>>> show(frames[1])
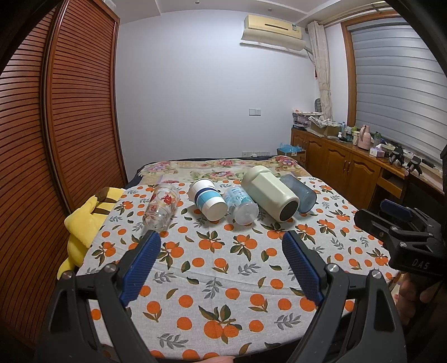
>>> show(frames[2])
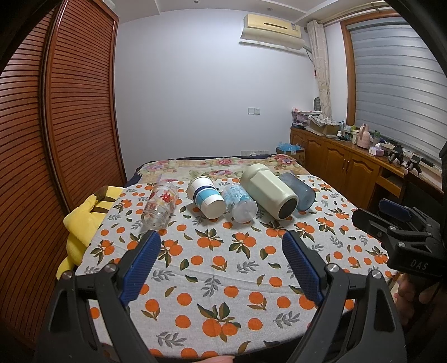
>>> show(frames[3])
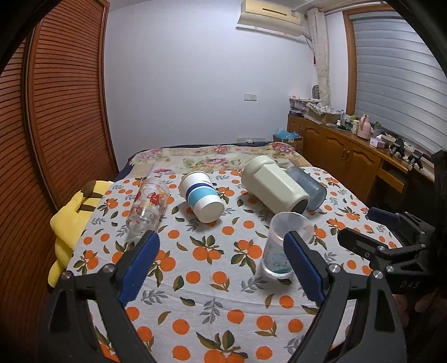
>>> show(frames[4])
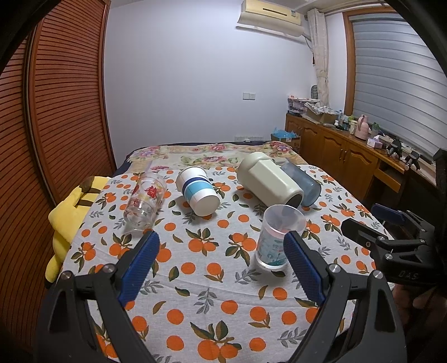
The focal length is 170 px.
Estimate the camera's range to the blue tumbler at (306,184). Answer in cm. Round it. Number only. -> 33
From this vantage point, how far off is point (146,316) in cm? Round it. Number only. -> 15
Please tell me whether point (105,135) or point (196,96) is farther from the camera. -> point (196,96)
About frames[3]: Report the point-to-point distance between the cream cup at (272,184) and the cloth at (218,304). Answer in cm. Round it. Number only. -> 22
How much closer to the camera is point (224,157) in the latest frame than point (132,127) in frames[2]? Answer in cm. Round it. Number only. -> 76
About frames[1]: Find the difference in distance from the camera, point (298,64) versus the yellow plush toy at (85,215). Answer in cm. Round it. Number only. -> 145
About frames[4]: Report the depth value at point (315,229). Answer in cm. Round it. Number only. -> 29
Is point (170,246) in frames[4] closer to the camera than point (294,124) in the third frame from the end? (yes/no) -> yes
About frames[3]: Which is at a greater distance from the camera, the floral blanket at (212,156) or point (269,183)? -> floral blanket at (212,156)
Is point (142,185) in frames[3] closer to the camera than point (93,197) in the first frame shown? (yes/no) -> yes
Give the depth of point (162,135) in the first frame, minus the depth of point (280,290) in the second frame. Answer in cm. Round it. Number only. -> 193
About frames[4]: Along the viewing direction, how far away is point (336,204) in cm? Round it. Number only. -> 36
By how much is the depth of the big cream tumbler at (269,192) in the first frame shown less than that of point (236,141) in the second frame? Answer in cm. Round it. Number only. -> 198
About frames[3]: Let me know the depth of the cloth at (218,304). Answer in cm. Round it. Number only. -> 18
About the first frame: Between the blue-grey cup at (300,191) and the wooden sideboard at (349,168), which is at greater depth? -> wooden sideboard
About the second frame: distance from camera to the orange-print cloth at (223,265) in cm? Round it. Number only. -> 26
